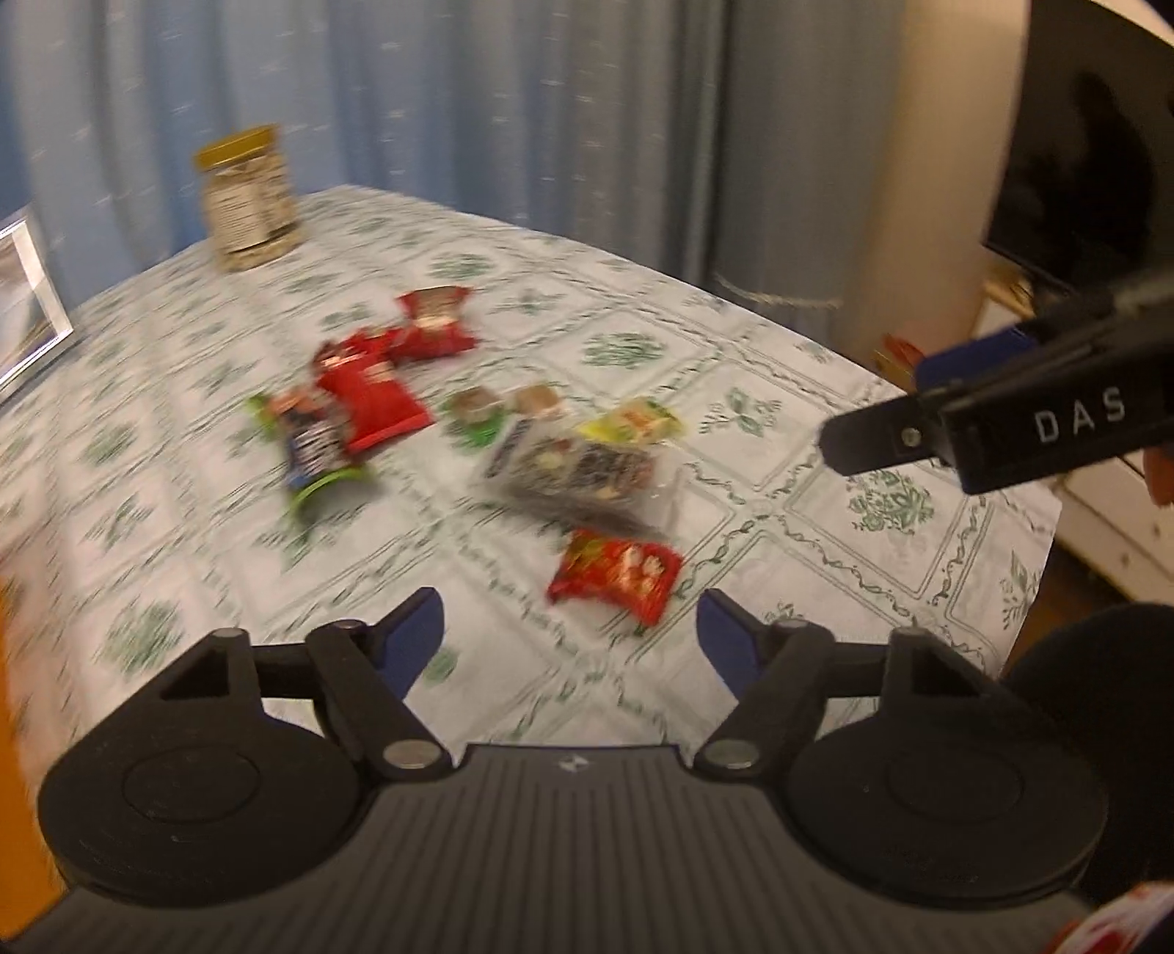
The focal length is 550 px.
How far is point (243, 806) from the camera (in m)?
0.044
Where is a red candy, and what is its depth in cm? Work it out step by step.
Pixel: (633, 574)
Opposite edges: (561, 561), (671, 589)
Apparent size = √((671 - 561)² + (589 - 561)²) = 114 px
Physical size ≈ 4.2 cm
Depth = focal length × physical size / apparent size = 550 × 4.2 / 114 = 20.3 cm
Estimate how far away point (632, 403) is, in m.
0.270
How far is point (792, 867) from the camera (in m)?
0.040
